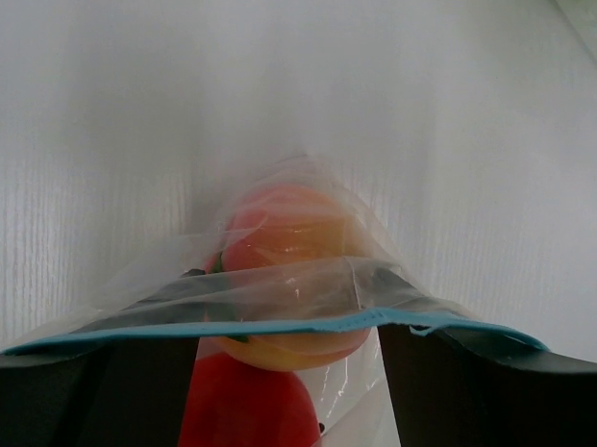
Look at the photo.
Input: Depth check: which is nearer the camera, the spot at <415, 217> or the red fruit at pixel <245, 409>?
Output: red fruit at pixel <245, 409>
Input: closest to cam between the spot at <400, 341> and the spot at <564, 185>?
Output: spot at <400, 341>
Input: How far is the spot at <48, 352> from where the picture was taken? Answer in inches. Just the number.
Output: 2.8
Input: Is the spot at <480, 20> out past 4 in from the camera? (yes/no)
Output: yes
Input: Camera-to-spot at <229, 384> range? Answer in inches. Just the number.
Output: 6.2
